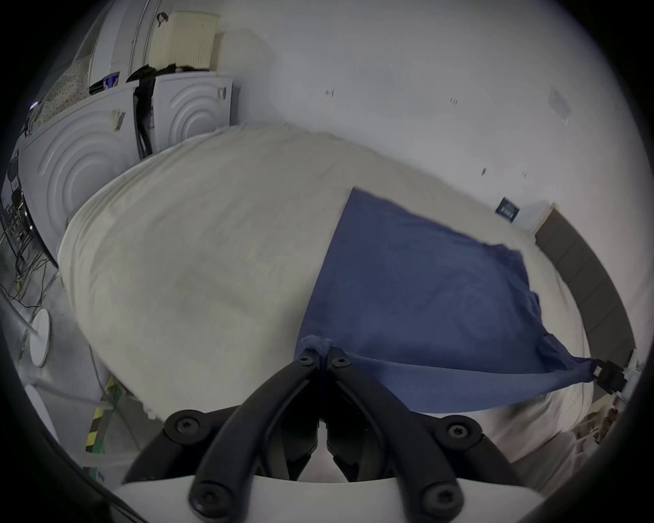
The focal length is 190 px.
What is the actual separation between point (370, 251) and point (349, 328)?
0.537ft

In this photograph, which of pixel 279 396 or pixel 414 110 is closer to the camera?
pixel 279 396

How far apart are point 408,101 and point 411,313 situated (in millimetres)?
1039

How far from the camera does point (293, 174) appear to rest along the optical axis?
1.786 ft

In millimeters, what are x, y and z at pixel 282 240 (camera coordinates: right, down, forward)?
(-81, -40, 346)

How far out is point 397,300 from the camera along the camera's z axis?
0.968 ft

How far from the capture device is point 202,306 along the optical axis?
0.744 feet

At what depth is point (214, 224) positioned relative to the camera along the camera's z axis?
0.338 m

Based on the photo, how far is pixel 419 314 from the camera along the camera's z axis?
28.5 centimetres

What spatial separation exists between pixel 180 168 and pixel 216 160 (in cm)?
13.7

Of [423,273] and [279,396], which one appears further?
[423,273]

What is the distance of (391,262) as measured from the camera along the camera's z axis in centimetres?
35.0

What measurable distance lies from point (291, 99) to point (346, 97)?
295mm

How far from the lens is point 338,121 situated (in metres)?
0.876

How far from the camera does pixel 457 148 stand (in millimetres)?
780

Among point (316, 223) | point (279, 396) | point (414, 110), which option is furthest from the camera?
point (414, 110)

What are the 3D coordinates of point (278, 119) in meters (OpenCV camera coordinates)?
(-0.273, -0.801, 0.869)

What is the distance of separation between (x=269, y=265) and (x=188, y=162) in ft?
1.992

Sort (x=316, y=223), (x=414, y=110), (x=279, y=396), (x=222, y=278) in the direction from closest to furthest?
1. (x=279, y=396)
2. (x=222, y=278)
3. (x=316, y=223)
4. (x=414, y=110)

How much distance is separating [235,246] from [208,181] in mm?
300

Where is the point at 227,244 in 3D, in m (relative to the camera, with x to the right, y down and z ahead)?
(-0.176, -0.031, 0.310)

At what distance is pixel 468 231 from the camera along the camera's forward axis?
1.830 feet
